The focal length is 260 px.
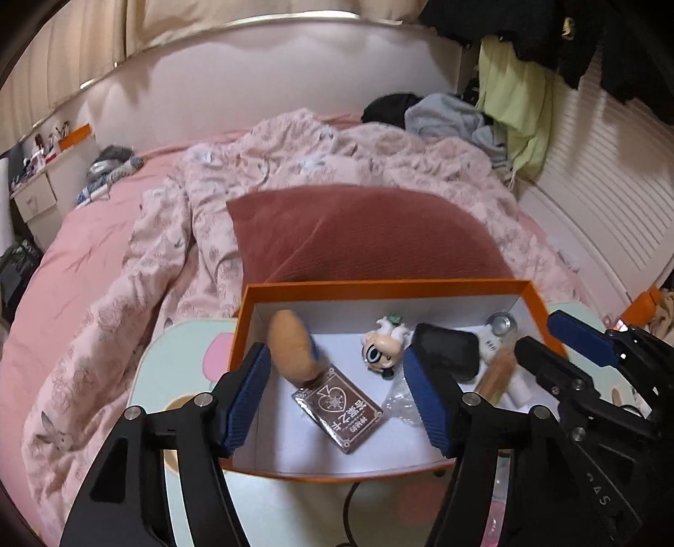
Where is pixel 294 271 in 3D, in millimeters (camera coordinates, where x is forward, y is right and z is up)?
(228, -36, 10)

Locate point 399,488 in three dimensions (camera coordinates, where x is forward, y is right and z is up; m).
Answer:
(0.135, 0.045, -0.144)

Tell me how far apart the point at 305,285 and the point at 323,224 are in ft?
0.276

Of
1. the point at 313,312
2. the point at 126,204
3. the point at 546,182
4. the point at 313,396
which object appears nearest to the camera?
the point at 313,396

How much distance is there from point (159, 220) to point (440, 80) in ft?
4.122

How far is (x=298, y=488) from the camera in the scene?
0.445 ft

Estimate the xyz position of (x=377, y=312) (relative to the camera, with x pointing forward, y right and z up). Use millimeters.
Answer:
(199, 33, -23)

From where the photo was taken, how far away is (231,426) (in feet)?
0.211

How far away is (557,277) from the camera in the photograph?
39.3cm

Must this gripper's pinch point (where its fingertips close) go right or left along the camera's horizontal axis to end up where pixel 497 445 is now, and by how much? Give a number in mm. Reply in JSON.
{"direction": "right", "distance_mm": 44}

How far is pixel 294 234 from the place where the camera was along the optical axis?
260 mm

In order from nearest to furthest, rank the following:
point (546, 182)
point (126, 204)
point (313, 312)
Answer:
point (313, 312) → point (546, 182) → point (126, 204)

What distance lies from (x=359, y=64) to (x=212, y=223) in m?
0.957

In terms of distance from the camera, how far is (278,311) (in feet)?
0.623

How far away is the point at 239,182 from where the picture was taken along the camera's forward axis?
2.059 ft

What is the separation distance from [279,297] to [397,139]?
0.849 metres

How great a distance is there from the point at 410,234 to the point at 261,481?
24.4 centimetres

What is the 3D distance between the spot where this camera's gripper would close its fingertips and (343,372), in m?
0.076

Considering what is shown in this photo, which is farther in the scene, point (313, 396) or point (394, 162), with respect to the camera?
point (394, 162)

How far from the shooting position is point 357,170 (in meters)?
0.431

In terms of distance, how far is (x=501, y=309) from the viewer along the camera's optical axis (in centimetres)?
20.4

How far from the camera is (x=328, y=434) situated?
15.2 cm

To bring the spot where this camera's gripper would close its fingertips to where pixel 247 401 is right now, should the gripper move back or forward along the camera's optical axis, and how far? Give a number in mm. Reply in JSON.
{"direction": "back", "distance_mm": 50}

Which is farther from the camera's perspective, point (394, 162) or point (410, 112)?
point (410, 112)

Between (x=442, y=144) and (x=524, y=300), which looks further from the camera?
(x=442, y=144)

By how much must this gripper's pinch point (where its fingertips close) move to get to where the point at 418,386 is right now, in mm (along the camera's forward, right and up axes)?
(-38, 33, -6)

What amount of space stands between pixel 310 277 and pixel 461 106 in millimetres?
1000
